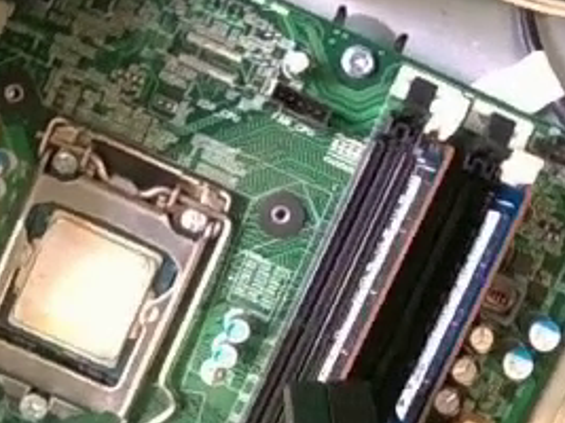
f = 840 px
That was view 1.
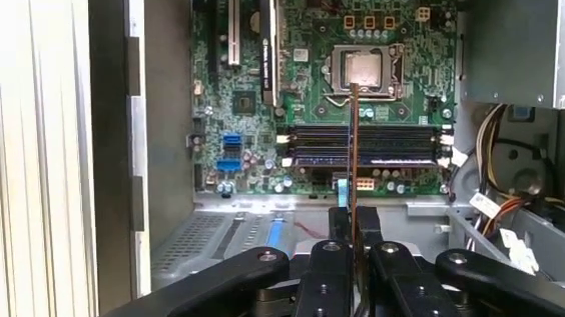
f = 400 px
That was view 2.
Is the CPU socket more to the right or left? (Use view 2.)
right

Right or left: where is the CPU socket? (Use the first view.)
left

